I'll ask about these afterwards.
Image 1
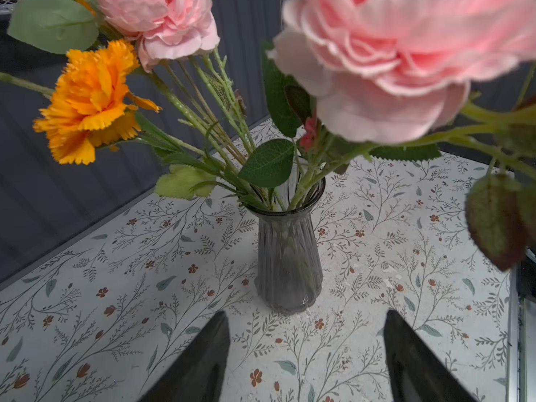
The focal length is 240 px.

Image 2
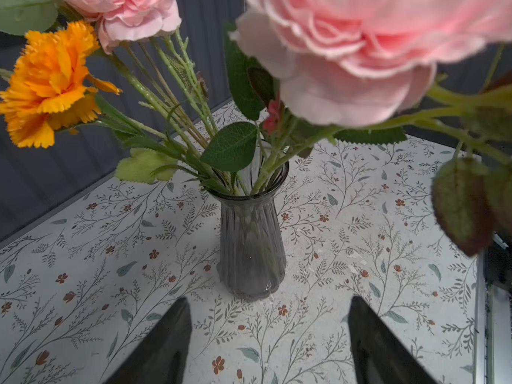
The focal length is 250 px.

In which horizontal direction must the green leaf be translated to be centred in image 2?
right
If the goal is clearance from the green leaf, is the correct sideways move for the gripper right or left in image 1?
right
